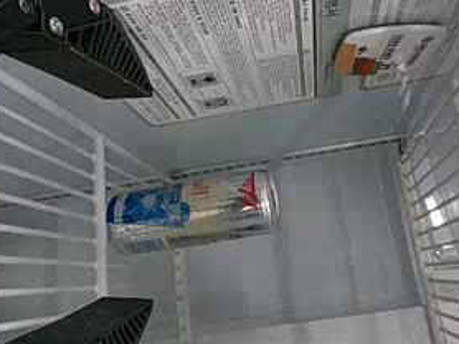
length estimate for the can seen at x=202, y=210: 5.2 in
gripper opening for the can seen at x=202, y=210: 2.0 in
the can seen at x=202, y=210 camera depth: 10.7 in
